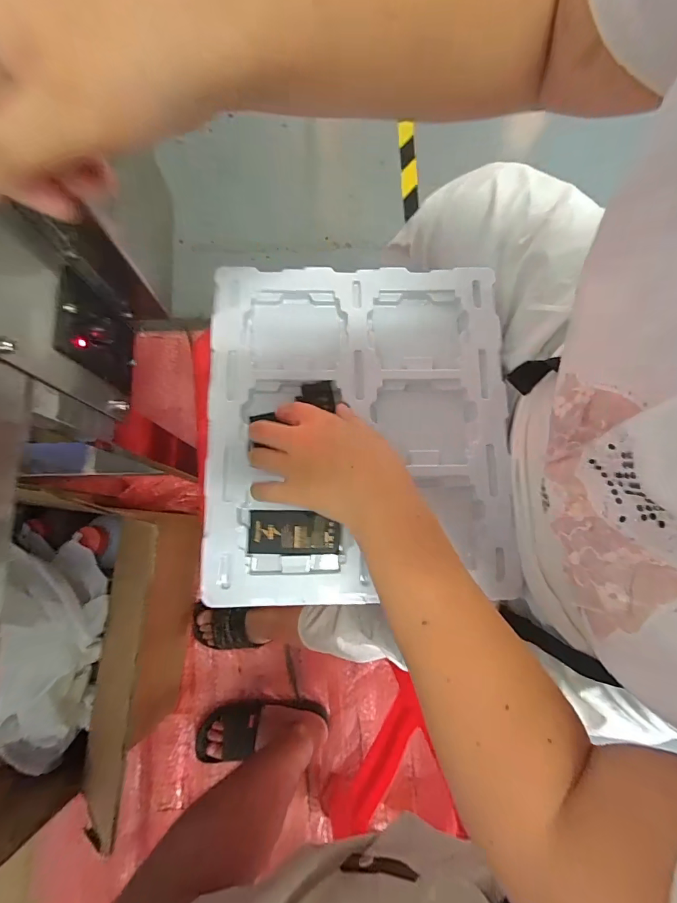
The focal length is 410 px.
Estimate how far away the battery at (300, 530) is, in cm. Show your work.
Edge pixels: (247, 534), (341, 534)
Actual size: about 8.3 cm
Apparent size = 341 - 247 = 94 px
Depth = focal length * actual size / apparent size = 410 * 8.3 / 94 = 36.2 cm
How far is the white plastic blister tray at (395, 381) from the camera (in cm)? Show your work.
Edge pixels: (359, 269), (359, 604)
Actual size: about 31.3 cm
Apparent size = 604 - 269 = 335 px
Depth = focal length * actual size / apparent size = 410 * 31.3 / 335 = 38.3 cm
